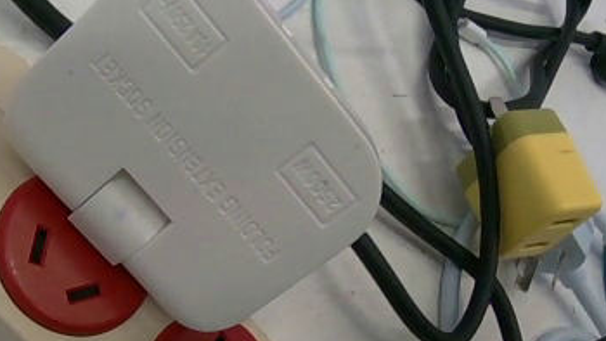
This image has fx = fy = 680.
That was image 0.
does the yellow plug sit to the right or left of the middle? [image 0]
Right.
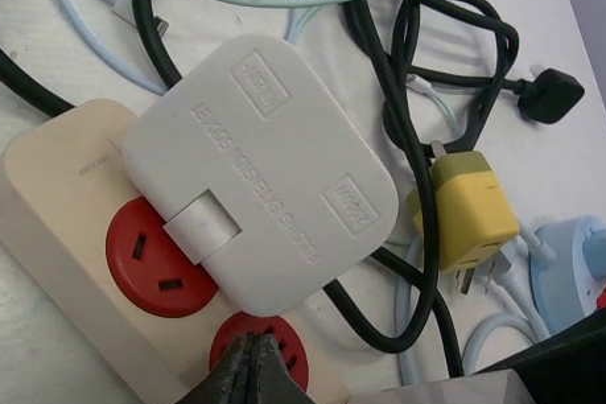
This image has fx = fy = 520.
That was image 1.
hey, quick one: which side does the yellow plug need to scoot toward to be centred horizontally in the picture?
Left.
